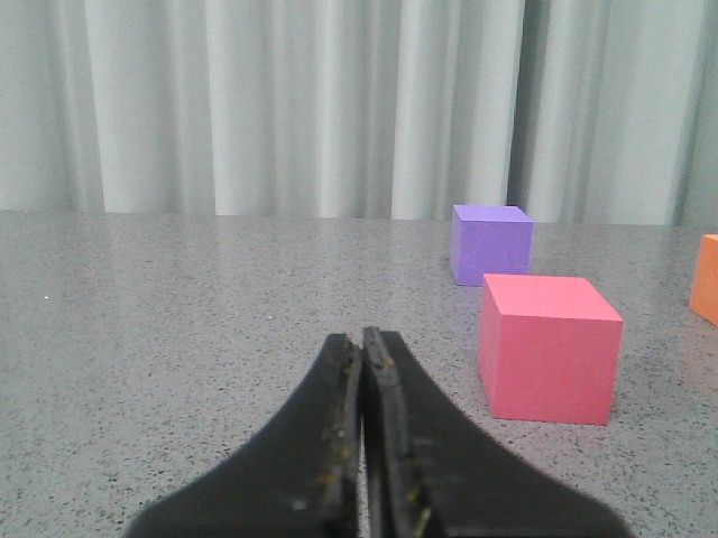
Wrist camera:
### Find the distance between the spot at pixel [414, 68] and the camera. Measure in inches. Digits only.
26.1

### The spot at pixel [381, 393] is how far from the camera (inches)? Digits only.
3.7

### what depth is the spot at pixel [205, 458] at
Measure in inches. Digits only.
10.2

### How far away from the viewer does the spot at pixel [235, 439] sit (inches)? Digits only.
10.7

### Is the spot at pixel [579, 493] further back in the scene than the spot at pixel [458, 81]?
no

### please estimate depth for the spot at pixel [668, 511]
Measure in inches. Digits only.
9.1

